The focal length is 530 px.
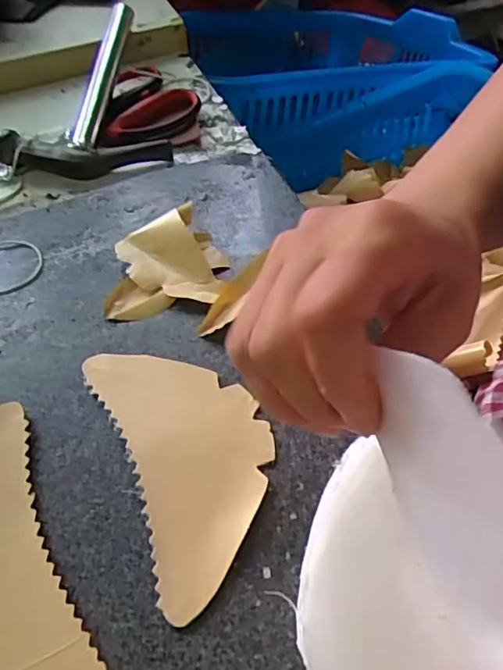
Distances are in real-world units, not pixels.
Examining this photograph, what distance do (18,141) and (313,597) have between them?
414 mm

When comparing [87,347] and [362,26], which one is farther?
[362,26]

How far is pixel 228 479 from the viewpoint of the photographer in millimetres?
268

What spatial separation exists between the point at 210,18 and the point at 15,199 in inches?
27.85

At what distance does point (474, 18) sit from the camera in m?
1.758

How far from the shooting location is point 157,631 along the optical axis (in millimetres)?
231

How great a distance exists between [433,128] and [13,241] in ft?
2.067

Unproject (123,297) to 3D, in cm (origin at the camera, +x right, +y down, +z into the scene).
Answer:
(-8.2, -2.4, 34.3)

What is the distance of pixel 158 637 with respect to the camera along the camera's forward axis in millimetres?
230

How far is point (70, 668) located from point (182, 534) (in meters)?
0.068

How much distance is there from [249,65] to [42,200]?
79.6 centimetres

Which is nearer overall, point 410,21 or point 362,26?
point 410,21

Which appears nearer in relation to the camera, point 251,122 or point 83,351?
point 83,351

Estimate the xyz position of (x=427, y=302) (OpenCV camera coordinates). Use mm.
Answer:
(62, -11, 188)

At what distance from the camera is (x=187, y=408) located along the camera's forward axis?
292mm

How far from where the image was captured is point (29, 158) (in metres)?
0.448

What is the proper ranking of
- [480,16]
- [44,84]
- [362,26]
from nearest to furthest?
[44,84]
[362,26]
[480,16]

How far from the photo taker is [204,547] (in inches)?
9.77

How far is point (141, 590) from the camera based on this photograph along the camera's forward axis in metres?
0.241

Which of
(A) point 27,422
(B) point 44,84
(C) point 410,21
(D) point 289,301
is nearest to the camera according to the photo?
(D) point 289,301

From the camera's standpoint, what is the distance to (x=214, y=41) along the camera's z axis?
3.282ft

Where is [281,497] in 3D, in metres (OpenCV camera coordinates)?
(0.015, 0.081, 0.264)

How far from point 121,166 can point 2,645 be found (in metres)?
0.364
